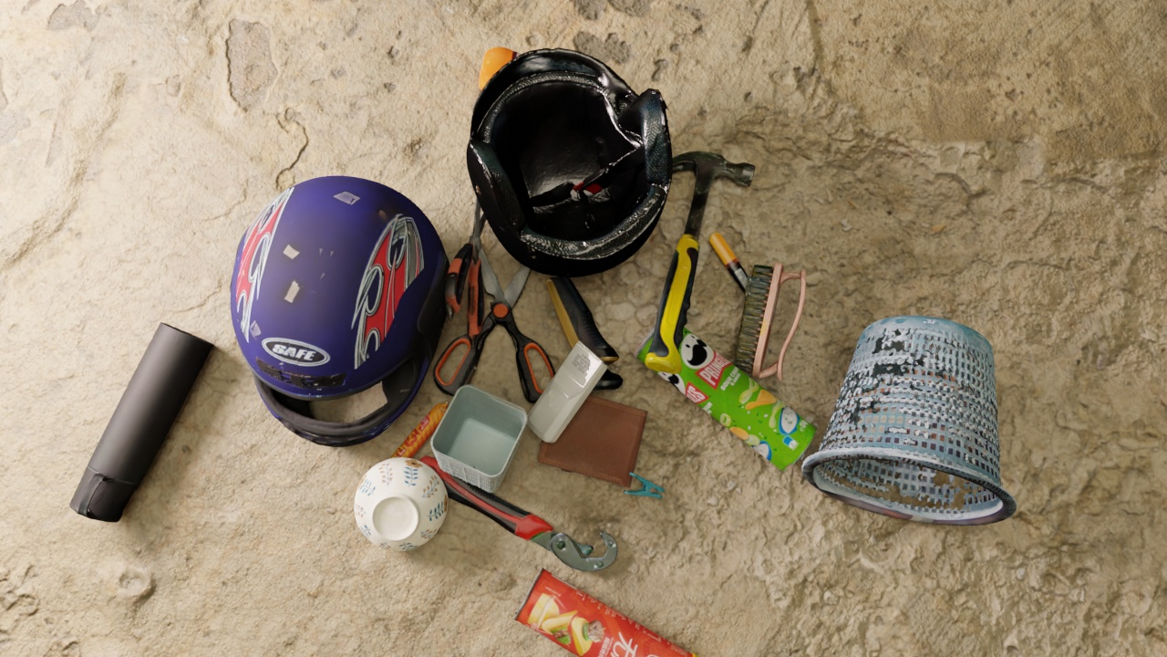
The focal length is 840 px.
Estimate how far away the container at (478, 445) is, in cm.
100.0
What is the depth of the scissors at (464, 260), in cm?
103.0
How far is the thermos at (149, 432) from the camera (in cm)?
102.2
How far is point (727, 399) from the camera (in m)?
1.00
